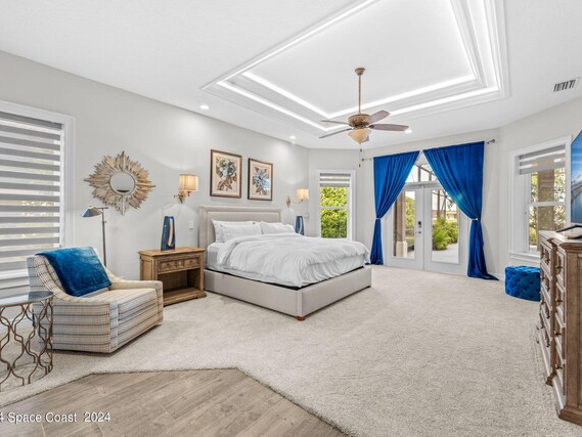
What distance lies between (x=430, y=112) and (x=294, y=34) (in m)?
2.92

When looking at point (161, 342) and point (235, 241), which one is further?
point (235, 241)

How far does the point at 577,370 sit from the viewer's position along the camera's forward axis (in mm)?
1610

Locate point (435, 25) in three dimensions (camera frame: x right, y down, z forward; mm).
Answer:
(1400, -1874, 2810)

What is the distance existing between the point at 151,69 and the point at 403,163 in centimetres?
518

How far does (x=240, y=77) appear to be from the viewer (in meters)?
3.91

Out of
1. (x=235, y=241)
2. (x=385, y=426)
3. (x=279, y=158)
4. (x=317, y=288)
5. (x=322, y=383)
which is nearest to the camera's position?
(x=385, y=426)

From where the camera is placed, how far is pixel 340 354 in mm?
2484

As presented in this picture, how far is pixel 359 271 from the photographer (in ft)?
14.5

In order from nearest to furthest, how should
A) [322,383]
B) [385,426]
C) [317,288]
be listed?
[385,426]
[322,383]
[317,288]

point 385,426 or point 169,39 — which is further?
point 169,39

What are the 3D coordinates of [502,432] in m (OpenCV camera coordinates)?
(1.16, 1.17, 1.59)

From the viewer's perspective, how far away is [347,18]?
268 cm

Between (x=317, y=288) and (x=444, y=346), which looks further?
(x=317, y=288)

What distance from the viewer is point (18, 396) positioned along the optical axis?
1923 millimetres

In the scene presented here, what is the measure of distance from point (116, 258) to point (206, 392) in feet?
8.77

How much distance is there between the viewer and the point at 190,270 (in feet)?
14.9

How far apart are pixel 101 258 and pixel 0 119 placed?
1779 millimetres

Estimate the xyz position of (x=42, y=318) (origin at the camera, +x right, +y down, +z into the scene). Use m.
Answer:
(-1.98, 0.80, 2.34)

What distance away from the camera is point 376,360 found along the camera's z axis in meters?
2.38

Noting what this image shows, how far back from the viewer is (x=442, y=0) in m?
2.49

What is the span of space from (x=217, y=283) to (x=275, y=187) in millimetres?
2627

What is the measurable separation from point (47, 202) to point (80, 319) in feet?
5.69
